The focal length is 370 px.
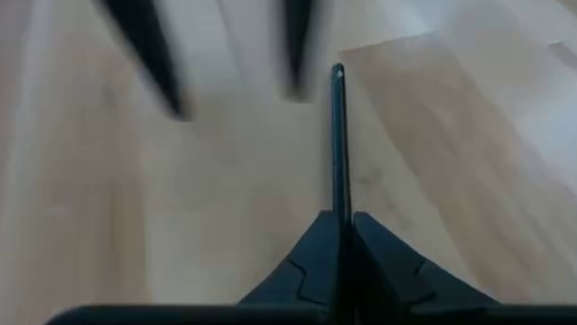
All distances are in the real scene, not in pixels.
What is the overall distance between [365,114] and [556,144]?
68 millimetres

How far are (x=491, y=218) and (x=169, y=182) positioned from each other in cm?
10.3

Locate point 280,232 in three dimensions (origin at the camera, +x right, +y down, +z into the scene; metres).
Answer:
(-0.002, 0.021, 0.111)

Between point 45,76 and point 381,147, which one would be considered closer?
point 381,147

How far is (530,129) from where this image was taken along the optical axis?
5.03 inches

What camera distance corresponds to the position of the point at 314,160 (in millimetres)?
126

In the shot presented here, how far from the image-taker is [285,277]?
2.65 inches

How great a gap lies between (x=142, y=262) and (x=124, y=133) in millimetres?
52

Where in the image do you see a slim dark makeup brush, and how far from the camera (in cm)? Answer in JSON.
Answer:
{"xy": [337, 153], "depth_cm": 12.7}

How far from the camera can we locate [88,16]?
182 mm

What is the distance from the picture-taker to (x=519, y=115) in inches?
5.18

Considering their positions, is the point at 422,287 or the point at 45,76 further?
the point at 45,76

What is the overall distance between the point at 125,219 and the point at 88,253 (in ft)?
0.044

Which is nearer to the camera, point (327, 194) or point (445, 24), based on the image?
point (327, 194)

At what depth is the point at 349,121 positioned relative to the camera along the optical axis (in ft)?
0.444

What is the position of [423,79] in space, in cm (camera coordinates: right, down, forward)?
(5.4, -3.3, 14.5)

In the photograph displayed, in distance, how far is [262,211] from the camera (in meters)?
0.116

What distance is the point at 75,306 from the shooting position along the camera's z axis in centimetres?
10.3
